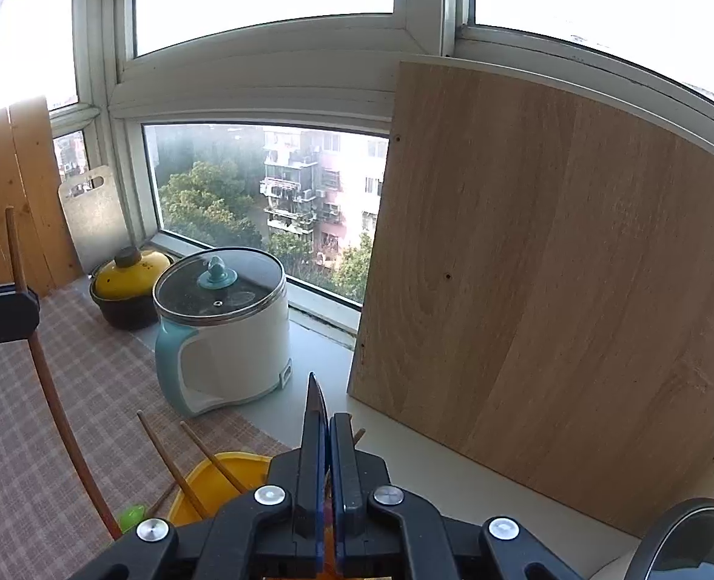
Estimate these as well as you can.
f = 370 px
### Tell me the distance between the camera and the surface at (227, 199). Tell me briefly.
Maybe 68.1 cm.

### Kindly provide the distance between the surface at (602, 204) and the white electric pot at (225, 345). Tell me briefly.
Somewhere around 40.7 cm.

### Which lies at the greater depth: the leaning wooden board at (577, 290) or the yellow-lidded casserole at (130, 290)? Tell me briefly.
The yellow-lidded casserole, I'd say.

